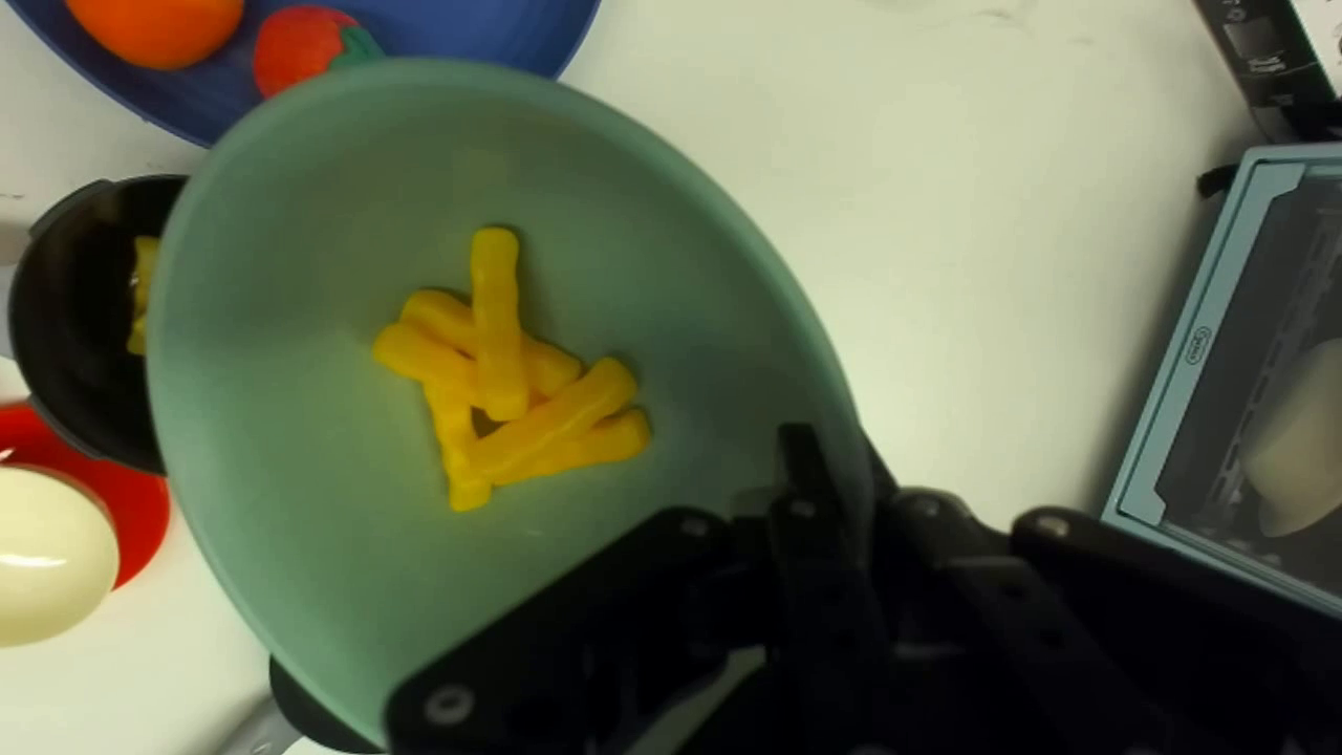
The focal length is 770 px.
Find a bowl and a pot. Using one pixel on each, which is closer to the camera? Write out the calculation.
Bowl: pixel (304, 419), depth ≈ 20.5 cm
Pot: pixel (69, 316), depth ≈ 28.2 cm
Comparison: 20.5 < 28.2
Answer: bowl
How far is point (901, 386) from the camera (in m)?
0.506
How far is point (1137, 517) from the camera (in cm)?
56.9
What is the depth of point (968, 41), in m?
0.460
